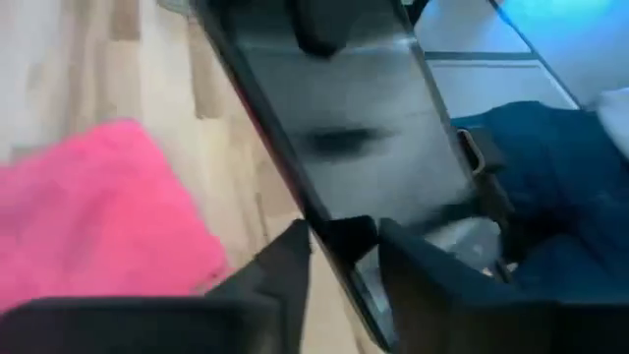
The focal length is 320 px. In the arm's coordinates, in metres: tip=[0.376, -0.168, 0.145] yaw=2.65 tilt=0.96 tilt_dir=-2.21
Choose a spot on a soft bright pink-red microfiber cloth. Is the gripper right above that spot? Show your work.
Soft bright pink-red microfiber cloth: pixel (105, 236)
Spot straight below the gripper: (346, 236)
Gap right in the picture ≈ -0.132 m
Gap up in the picture ≈ 0.043 m
Picture right, in the arm's axes = (cos(yaw), sin(yaw)) = (cos(2.65), sin(2.65)) = (-0.882, 0.472)
Picture up, in the arm's axes = (-sin(yaw), cos(yaw)) = (-0.472, -0.882)
Move = gap right × picture right + gap up × picture up = -0.132 × (-0.882, 0.472) + 0.043 × (-0.472, -0.882) = (0.096, -0.100) m
Goal = tip + move = (0.376, -0.168) + (0.096, -0.100) = (0.472, -0.268) m
Length of the move = √(0.096² + (-0.100)²) = 0.139 m
Lined up (within 0.02 m)? 0.139 ≥ 0.02, so no
